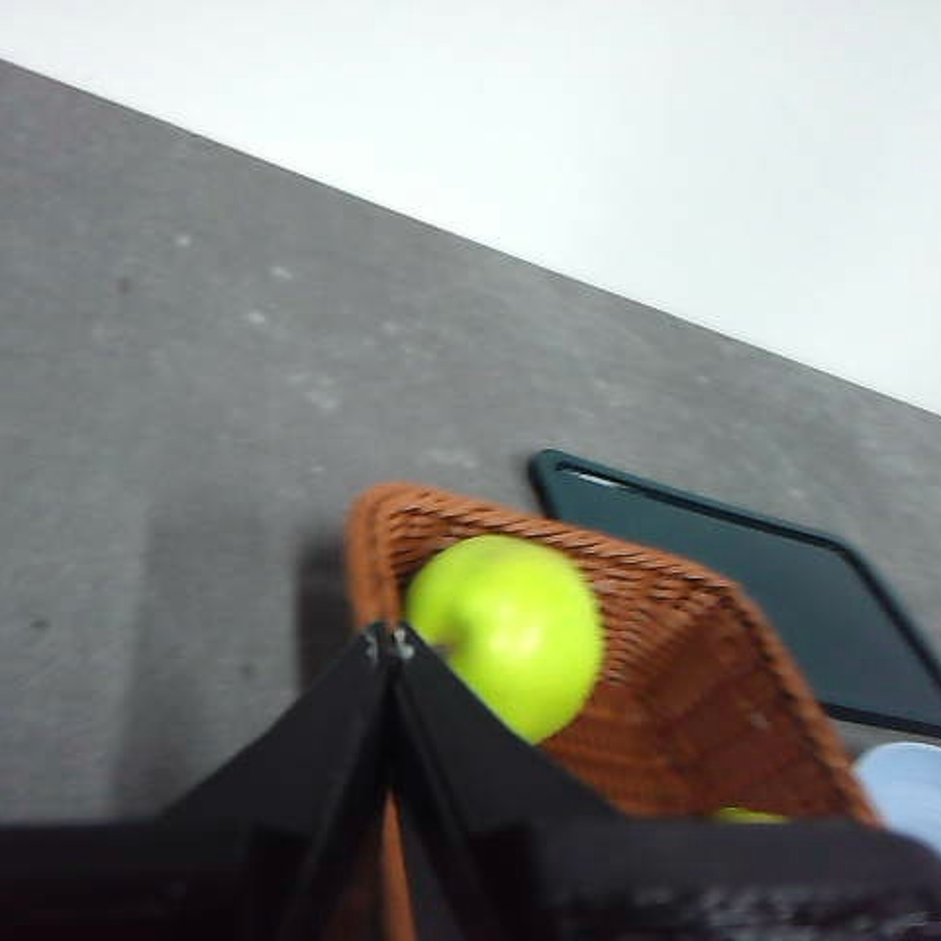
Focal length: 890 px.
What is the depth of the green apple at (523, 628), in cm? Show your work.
Physical span ≈ 6.8 cm
Edges: (445, 550), (590, 695)
Apparent span = √((590 - 445)² + (695 - 550)²) = 205 px
Distance = focal length × physical span / apparent span = 890 × 6.8 / 205 = 29.5 cm
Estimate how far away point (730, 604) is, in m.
0.384
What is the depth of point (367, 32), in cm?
68.0
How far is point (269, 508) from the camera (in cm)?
39.9
